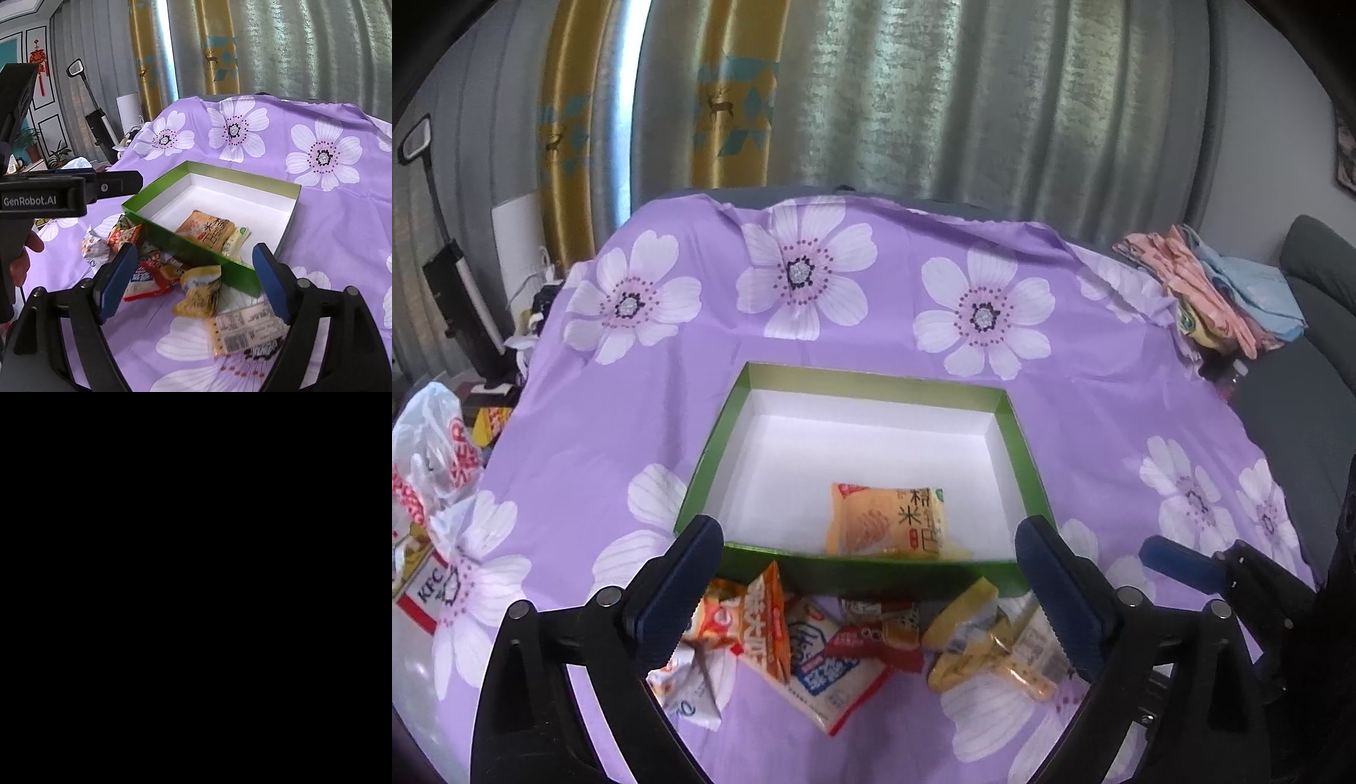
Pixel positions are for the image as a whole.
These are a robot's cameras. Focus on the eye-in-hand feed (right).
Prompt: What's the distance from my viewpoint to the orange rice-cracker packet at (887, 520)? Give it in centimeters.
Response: The orange rice-cracker packet at (887, 520) lies at roughly 26.2 centimeters from the camera.

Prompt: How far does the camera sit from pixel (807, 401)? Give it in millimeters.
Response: Along the camera's viewing axis, pixel (807, 401) is 388 millimeters out.

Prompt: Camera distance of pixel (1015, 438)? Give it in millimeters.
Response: The z-distance from the camera to pixel (1015, 438) is 337 millimeters.

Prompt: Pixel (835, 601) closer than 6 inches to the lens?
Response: no

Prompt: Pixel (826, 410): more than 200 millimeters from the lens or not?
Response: yes

